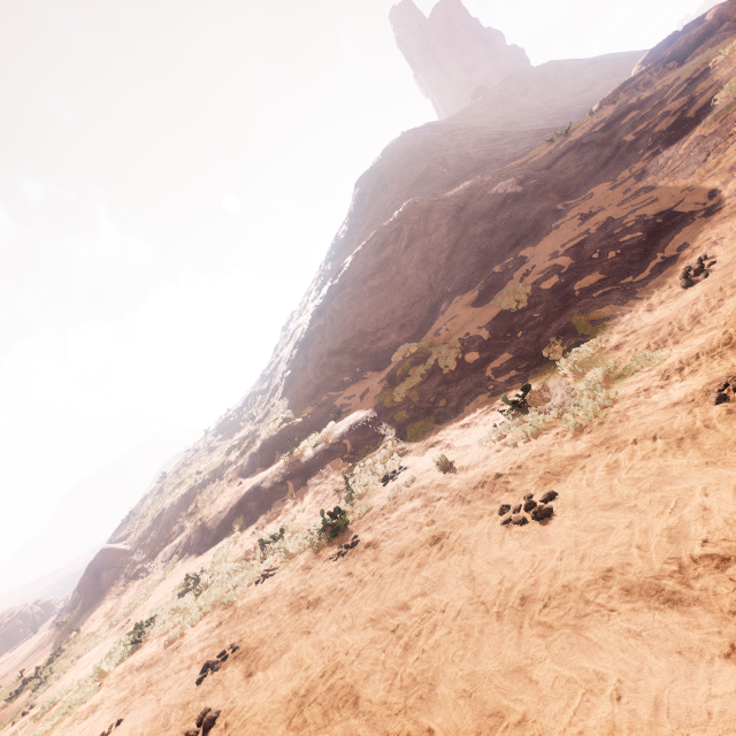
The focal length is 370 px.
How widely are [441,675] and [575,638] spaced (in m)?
1.28

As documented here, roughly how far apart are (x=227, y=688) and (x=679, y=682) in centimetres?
592

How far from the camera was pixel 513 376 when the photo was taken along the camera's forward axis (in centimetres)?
976

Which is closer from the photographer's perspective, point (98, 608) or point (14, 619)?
point (98, 608)

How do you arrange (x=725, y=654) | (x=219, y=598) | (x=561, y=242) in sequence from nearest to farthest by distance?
(x=725, y=654)
(x=219, y=598)
(x=561, y=242)

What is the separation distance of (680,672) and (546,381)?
22.4 ft

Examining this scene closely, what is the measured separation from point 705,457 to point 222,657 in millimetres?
7802

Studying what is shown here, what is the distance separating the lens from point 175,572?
17438mm

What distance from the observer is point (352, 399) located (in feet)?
54.3

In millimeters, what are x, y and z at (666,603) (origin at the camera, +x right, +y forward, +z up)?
(2186, 2695, -1722)

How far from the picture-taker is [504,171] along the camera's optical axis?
61.5 feet

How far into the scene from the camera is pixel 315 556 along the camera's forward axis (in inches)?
327

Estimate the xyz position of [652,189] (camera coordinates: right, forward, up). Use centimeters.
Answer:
(808, 1045, 508)

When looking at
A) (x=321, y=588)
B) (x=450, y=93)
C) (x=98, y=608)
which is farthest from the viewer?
(x=450, y=93)

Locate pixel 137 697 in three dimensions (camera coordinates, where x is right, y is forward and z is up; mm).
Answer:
(-4616, 7367, -6596)

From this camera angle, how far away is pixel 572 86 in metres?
53.1

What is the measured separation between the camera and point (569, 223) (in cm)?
1252

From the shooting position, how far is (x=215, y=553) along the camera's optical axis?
577 inches

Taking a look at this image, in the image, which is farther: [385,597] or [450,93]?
[450,93]

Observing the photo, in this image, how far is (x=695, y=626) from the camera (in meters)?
2.46

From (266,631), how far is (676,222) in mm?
12497

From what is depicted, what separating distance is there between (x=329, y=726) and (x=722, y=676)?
3.37 meters

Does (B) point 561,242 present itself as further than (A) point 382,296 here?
No
